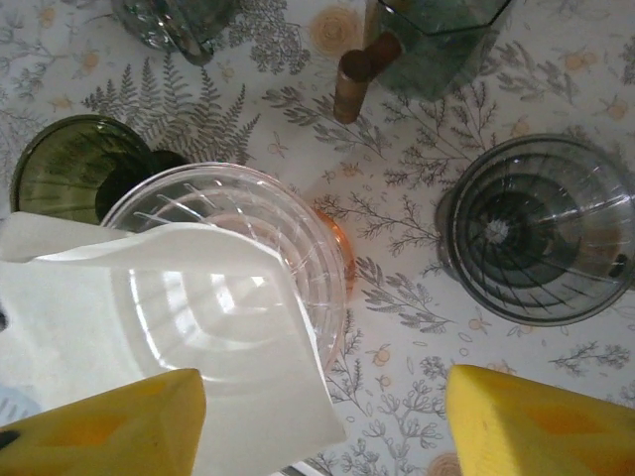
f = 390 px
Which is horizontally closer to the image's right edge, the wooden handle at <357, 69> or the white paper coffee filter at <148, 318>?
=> the wooden handle
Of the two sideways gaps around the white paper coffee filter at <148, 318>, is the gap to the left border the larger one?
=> no
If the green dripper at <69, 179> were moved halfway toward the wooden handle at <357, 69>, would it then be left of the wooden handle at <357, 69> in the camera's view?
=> yes
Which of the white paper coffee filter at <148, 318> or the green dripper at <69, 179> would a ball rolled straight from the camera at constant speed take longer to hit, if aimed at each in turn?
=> the green dripper
